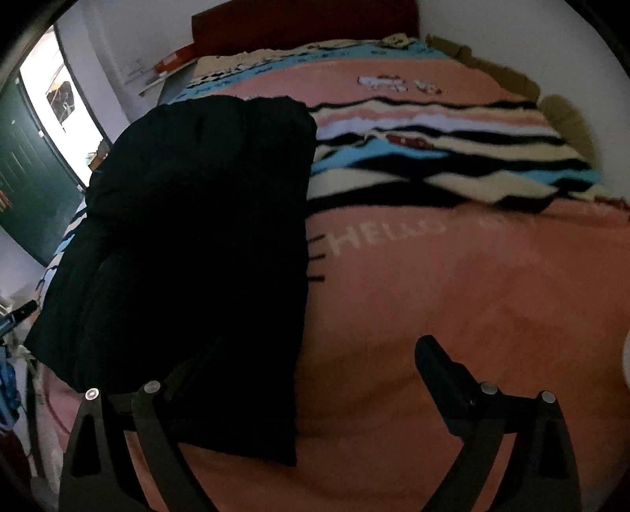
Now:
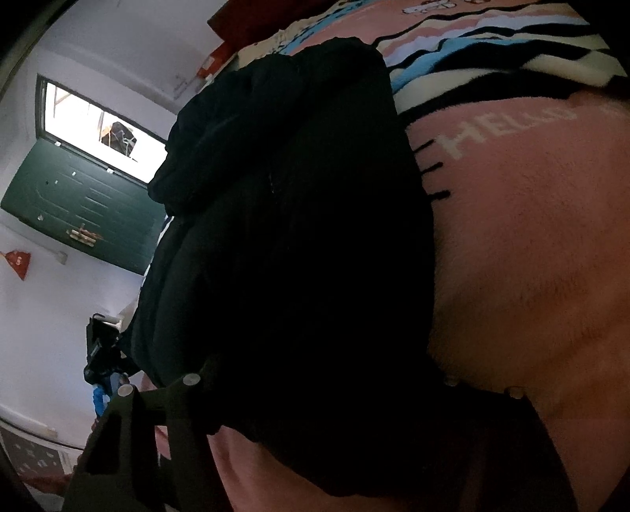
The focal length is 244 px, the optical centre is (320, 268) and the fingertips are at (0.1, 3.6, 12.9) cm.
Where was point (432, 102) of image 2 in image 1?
[337, 197]
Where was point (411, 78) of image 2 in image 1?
[329, 167]
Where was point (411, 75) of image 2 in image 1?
[330, 163]
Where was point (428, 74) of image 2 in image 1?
[342, 169]
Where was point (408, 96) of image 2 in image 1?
[320, 185]
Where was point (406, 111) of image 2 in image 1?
[314, 199]
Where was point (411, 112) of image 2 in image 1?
[318, 201]
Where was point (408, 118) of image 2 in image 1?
[313, 208]
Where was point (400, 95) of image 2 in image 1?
[315, 181]
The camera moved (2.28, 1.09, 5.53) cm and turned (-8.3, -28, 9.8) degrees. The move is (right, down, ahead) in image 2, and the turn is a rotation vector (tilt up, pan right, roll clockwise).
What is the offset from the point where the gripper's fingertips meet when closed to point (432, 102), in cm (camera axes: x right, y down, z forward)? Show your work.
Match in image 1: (337, 197)
Lens distortion: too large to triangulate
Depth by eye ≈ 13.7 cm
Right of the camera ≈ 8.4 cm
Down from the camera ≈ -12.5 cm
From the fingertips = (right, down, depth) − fingertips = (8.4, -12.5, 13.7) − (0.1, 3.6, 12.9) = (8.3, -16.1, 0.8) cm
If I closed now, would that point be between the fingertips? no
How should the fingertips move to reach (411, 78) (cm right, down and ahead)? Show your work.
Match in image 1: (329, 167)
Lens distortion: too large to triangulate
Depth by eye ≈ 15.8 cm
Right of the camera ≈ 8.2 cm
Down from the camera ≈ -17.1 cm
From the fingertips = (right, down, depth) − fingertips = (8.2, -17.1, 15.8) − (0.1, 3.6, 12.9) = (8.1, -20.7, 2.9) cm
If I closed now, would that point be between the fingertips? no
